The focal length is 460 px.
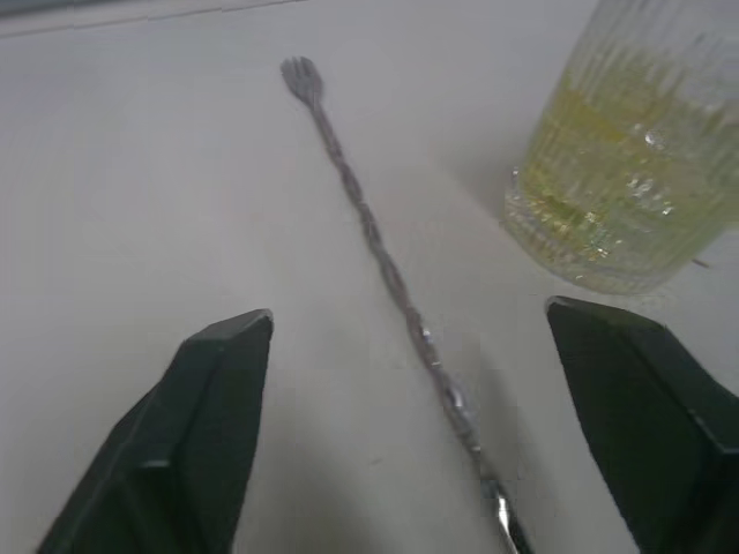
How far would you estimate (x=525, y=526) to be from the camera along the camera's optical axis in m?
0.097

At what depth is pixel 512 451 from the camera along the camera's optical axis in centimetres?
10.7

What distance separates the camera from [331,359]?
0.380ft

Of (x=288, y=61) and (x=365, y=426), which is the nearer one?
(x=365, y=426)

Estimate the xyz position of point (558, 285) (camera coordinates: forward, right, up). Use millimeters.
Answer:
(143, 60, -3)

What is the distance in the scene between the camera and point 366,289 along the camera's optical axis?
0.132 metres

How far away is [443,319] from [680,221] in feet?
0.244

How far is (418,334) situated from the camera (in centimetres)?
12.4

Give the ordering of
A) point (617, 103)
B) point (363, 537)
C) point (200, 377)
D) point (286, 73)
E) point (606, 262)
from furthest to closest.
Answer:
point (286, 73)
point (606, 262)
point (617, 103)
point (363, 537)
point (200, 377)

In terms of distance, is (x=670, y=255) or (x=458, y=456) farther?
(x=670, y=255)

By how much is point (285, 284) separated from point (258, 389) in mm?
45

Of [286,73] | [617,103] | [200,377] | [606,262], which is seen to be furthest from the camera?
[286,73]

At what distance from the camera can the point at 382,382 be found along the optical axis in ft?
0.374

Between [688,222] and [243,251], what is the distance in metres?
0.130

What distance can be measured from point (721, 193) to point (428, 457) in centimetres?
10.5

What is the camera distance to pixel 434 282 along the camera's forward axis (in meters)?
0.137

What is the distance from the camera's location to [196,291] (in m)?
0.123

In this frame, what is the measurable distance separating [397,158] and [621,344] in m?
0.117

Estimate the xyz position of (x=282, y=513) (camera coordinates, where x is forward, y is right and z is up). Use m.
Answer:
(0.092, -0.018, -0.049)

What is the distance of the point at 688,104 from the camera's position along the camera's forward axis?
0.105 meters

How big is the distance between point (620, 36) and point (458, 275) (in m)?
0.074

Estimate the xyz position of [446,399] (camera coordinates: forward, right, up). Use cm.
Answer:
(11.3, 1.9, -3.1)

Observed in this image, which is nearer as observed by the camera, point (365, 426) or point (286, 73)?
point (365, 426)
